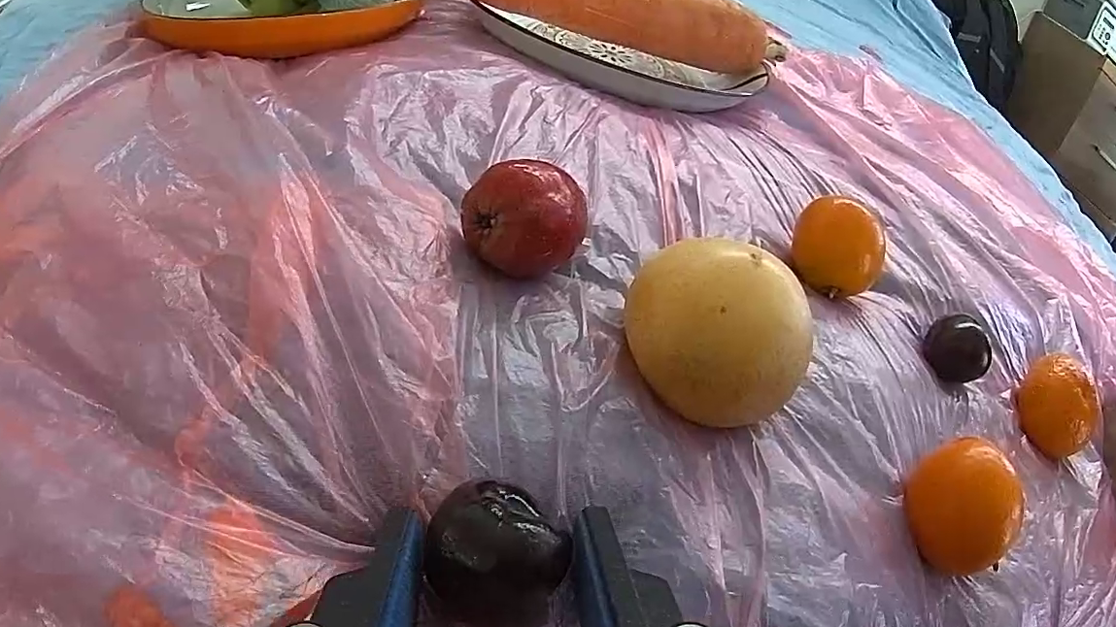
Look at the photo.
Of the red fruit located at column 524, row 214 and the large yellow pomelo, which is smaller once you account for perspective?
the red fruit
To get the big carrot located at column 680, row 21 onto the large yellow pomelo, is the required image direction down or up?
down
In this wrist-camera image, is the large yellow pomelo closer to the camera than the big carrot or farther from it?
closer
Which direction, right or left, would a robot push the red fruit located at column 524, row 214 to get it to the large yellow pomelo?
right
